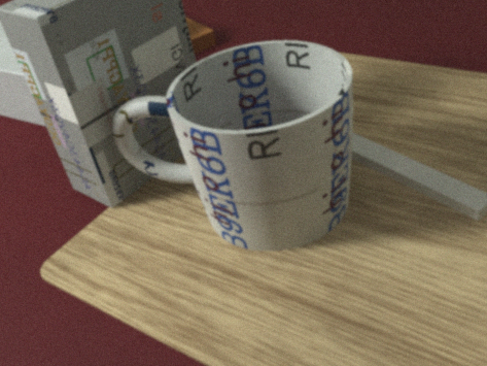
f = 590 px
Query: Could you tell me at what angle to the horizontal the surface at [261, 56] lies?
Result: 89 degrees
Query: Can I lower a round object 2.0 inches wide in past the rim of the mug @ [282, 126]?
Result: Yes
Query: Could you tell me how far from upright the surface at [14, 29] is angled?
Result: 0 degrees
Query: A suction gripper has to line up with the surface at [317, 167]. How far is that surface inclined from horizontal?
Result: 86 degrees
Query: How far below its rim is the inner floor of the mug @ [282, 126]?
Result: 2.6 inches
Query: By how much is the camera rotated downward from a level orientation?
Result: 37 degrees
